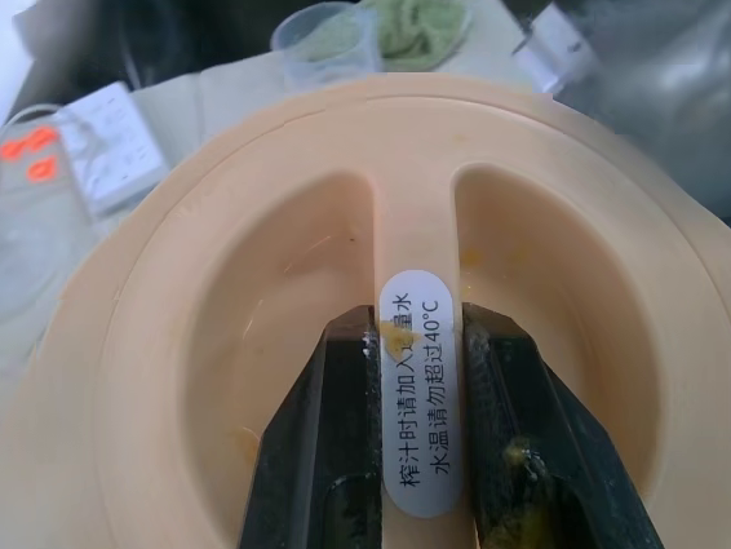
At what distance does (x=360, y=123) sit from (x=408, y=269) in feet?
0.132

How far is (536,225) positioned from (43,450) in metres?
0.107

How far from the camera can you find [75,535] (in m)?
0.086

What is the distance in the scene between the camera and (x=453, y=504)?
76 mm

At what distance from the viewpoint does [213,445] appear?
0.097 m

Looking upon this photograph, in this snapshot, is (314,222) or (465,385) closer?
(465,385)

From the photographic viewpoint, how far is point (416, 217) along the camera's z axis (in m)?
0.100

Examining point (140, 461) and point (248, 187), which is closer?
point (140, 461)

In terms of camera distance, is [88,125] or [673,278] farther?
[88,125]

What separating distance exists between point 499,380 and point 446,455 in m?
0.016

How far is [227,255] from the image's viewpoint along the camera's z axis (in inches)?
4.18

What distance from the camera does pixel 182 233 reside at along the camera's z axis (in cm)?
10.7

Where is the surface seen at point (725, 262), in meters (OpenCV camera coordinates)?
(0.072, -0.002, 0.101)

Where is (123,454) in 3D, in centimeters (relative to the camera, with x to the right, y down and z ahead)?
(-4.3, 3.2, 8.9)

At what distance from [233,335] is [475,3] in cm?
65.1

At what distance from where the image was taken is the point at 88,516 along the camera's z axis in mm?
87

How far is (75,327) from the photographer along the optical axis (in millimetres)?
100
